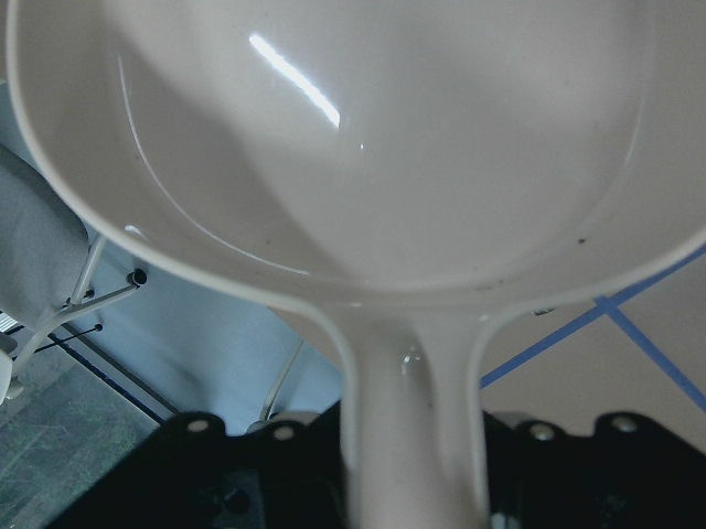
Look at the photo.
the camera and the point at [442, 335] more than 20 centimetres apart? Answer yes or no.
No
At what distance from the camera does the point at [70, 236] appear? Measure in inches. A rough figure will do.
From where the picture was taken, the point at [70, 236] is about 44 inches away.
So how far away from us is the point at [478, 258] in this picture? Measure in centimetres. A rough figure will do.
Seen from the camera, the point at [478, 258] lies at a depth of 21 centimetres.
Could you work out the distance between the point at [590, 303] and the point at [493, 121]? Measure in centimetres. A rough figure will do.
In the real scene, the point at [590, 303] and the point at [493, 121] are separated by 24 centimetres, point to point.
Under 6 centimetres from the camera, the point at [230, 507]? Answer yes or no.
No
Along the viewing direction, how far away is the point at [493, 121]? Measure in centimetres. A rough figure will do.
The z-distance from the camera to the point at [493, 121] is 22 centimetres.
